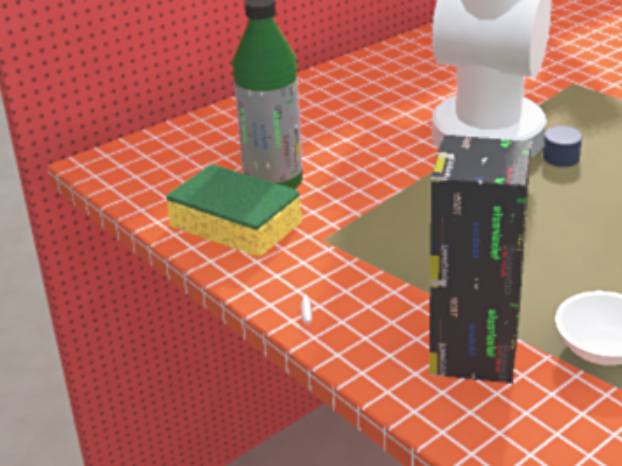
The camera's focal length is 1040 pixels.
Could you estimate how far the cylinder @ (563, 146) is from the camera, in centimeters?
111.0
What's the distance from my viewpoint to the spot at pixel (6, 403), in centimeters?
181.0
I'd like the distance from the camera to the spot at pixel (91, 49). In centimeters, please.
120.2
In this picture, how far from the camera is the spot at pixel (393, 396), in centimeters?
84.3
which one closer to camera, the spot at pixel (263, 151) or the spot at pixel (530, 298)?
spot at pixel (530, 298)
At what distance from the camera does the spot at pixel (221, 116) appear, in centimeters?
126.3
In this picture, how far from the camera is the spot at pixel (286, 169), in centimeters?
109.5
